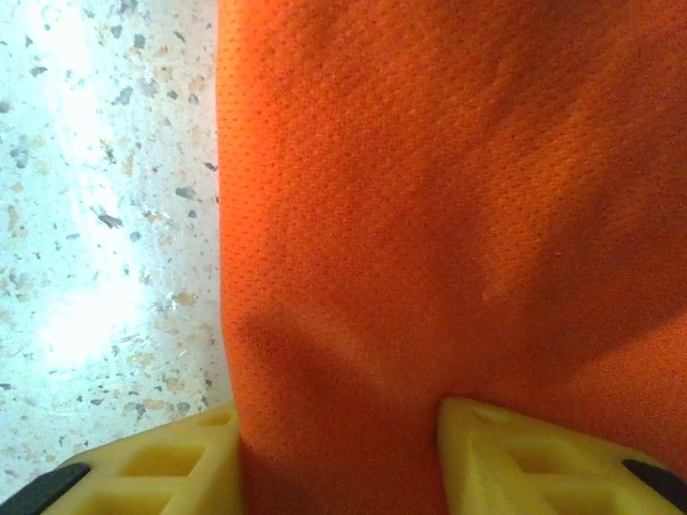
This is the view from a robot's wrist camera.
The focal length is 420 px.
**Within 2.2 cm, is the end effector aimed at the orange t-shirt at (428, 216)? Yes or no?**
No

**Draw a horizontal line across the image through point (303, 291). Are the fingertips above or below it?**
Below

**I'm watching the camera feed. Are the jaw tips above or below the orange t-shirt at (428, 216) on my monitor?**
Below

